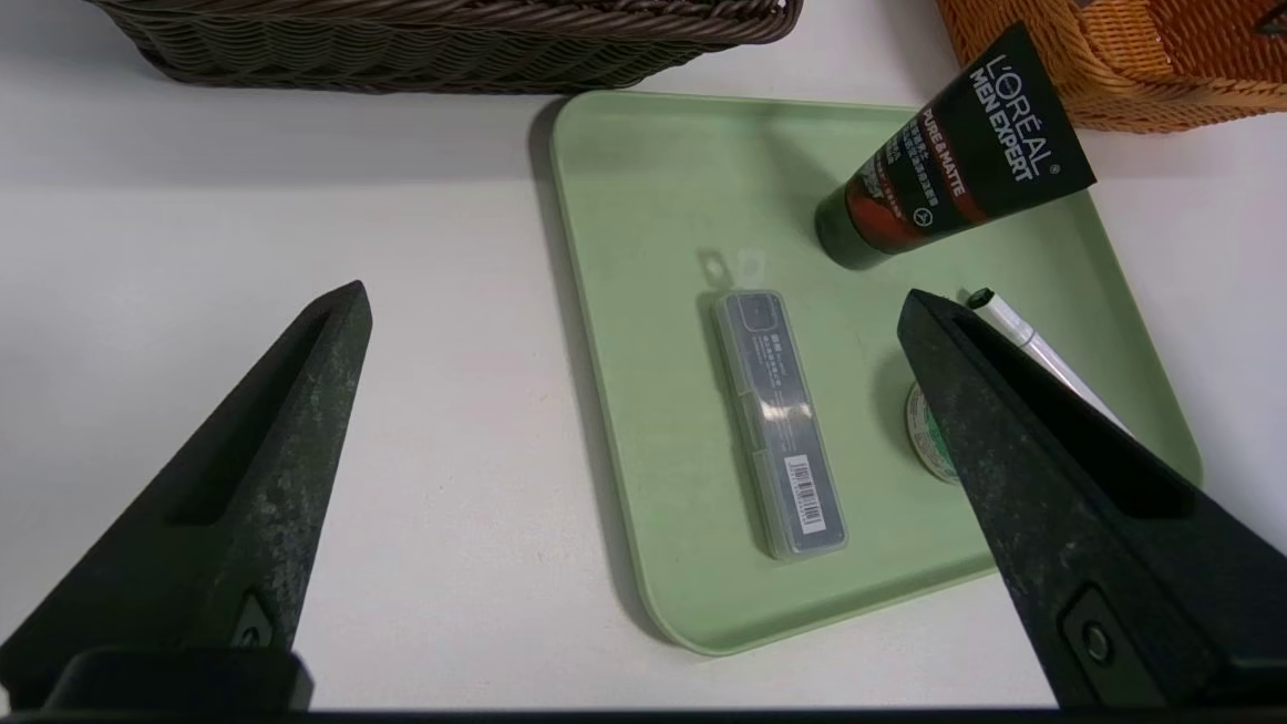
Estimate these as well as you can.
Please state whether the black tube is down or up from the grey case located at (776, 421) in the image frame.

up

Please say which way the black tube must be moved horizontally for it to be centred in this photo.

left

